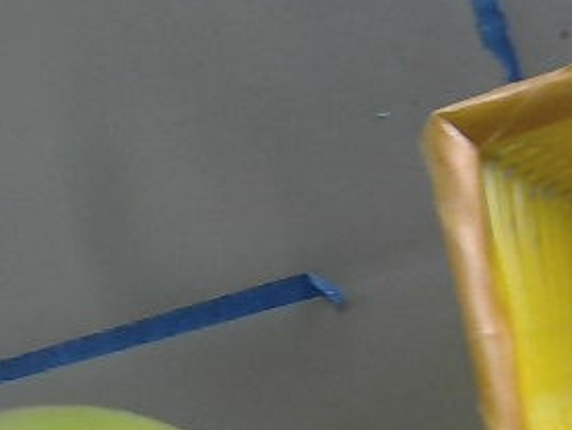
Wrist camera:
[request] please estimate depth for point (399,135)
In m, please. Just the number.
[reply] 0.345
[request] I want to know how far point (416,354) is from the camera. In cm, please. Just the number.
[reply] 34.0
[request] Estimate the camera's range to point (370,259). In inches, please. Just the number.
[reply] 13.7
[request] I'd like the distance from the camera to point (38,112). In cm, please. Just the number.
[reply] 41.0
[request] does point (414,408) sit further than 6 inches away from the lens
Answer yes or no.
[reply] Yes
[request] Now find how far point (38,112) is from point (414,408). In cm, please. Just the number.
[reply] 20.3
